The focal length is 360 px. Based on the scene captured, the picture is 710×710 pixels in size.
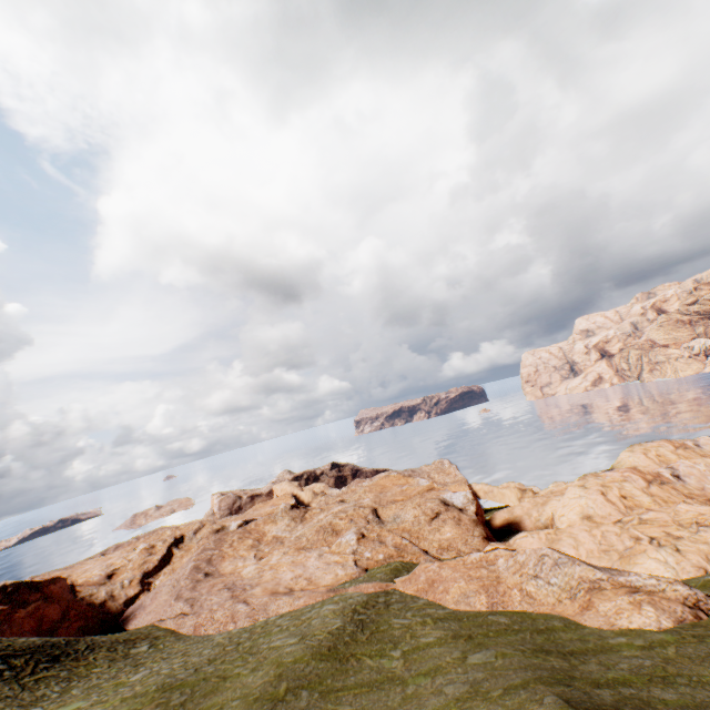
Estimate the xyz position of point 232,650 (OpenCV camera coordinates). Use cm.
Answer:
(-751, 1811, 2175)

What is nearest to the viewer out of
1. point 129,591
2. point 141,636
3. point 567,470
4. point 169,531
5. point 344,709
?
point 344,709

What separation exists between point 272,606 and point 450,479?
5085 cm

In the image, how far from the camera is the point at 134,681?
20062 mm

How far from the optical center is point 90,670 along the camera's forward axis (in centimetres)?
2322

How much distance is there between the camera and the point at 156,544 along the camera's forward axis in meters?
62.3

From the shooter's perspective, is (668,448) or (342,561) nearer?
(342,561)

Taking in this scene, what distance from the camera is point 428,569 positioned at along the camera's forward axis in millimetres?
26391

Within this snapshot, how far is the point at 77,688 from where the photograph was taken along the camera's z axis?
67.9 feet

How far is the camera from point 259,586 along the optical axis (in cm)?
3366

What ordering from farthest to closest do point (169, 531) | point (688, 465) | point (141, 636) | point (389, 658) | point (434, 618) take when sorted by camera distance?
point (169, 531) > point (688, 465) > point (141, 636) > point (434, 618) > point (389, 658)

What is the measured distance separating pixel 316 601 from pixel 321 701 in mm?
15599

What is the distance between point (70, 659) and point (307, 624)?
1682 centimetres

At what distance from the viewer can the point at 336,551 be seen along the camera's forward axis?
37969mm

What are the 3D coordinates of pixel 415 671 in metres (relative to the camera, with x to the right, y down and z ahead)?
(2.44, 12.76, 14.30)

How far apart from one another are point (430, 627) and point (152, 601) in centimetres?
4023

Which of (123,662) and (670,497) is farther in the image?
(670,497)

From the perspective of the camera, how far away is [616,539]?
24094 mm

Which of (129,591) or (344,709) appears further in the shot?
(129,591)

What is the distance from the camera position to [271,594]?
1242 inches

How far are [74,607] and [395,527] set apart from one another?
3695cm

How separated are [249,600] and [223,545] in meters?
23.0

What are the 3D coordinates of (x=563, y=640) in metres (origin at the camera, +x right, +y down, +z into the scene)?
(8.72, 11.98, 14.88)
